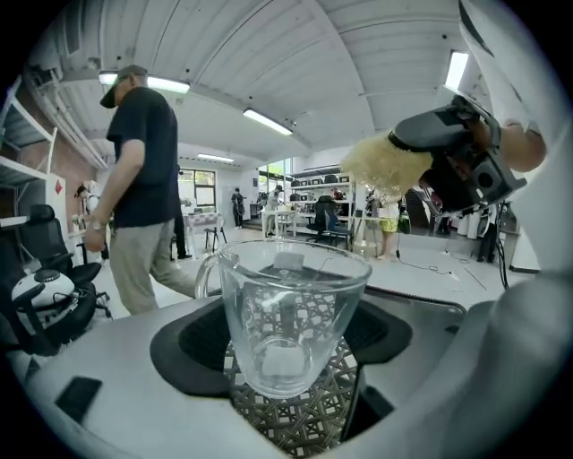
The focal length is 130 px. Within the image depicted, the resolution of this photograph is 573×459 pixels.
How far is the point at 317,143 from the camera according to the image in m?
3.62

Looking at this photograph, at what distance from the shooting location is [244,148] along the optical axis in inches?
150.42

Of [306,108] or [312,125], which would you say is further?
[312,125]

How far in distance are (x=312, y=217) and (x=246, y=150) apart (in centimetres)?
306.5

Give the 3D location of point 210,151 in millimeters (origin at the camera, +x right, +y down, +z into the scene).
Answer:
(-2468, -2532, 3685)

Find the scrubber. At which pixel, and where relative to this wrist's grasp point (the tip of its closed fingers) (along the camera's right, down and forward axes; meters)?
(387, 162), offset (0.065, -0.102, -0.030)

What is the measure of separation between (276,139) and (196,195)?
378.3 centimetres

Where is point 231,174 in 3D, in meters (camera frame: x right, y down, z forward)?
(-2.339, -2.306, 5.227)

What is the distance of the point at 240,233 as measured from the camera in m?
4.25

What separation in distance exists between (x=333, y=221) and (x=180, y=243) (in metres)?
2.87

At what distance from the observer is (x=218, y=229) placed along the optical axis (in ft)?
8.12

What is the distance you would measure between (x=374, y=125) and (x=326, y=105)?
4.567 feet

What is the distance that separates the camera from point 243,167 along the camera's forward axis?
5382mm

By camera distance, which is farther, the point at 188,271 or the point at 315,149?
the point at 315,149

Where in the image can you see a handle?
(204,275)

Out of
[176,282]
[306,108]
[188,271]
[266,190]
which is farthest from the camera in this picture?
[266,190]

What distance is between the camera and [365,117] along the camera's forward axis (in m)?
2.16

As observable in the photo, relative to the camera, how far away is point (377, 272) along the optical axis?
167.2cm

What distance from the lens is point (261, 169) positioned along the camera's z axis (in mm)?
5355
